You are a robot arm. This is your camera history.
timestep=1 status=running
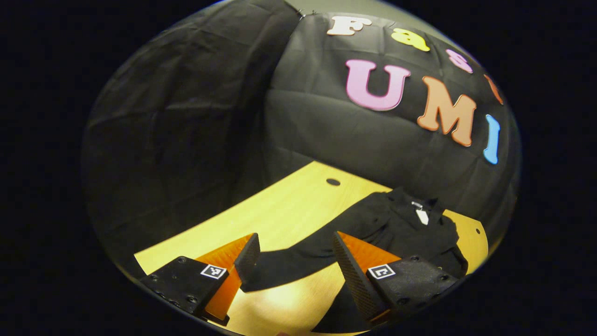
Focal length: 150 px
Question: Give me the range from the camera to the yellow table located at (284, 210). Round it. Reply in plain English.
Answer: Approximately 12 in.

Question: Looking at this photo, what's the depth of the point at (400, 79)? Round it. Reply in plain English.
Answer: It's roughly 17 in from the lens.

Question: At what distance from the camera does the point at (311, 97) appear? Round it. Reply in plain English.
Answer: The point at (311, 97) sits about 25 in away.

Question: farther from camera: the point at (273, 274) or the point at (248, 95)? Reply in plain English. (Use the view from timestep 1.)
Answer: The farther one is the point at (248, 95).

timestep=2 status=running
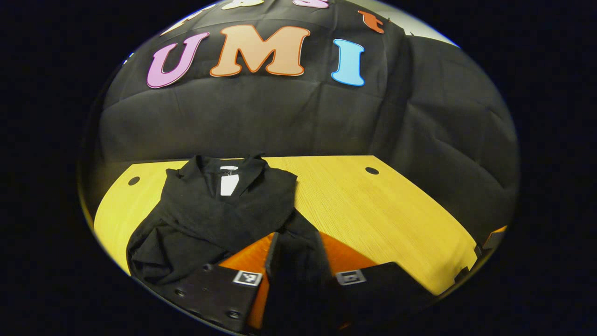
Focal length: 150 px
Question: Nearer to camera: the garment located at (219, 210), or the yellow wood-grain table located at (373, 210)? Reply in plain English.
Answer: The garment.

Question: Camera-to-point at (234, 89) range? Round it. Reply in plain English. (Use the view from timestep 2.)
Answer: Depth: 16 in.

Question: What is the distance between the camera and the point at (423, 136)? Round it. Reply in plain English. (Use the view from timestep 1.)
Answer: 18 in from the camera.

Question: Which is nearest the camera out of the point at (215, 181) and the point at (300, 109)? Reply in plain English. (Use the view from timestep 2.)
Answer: the point at (215, 181)

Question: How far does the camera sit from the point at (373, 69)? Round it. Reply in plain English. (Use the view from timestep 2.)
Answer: Approximately 17 in.

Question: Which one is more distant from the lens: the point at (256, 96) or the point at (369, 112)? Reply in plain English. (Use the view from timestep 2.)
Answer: The point at (369, 112), it's more distant.

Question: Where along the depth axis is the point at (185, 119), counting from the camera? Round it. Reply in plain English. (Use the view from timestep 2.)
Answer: Roughly 15 in from the viewpoint.

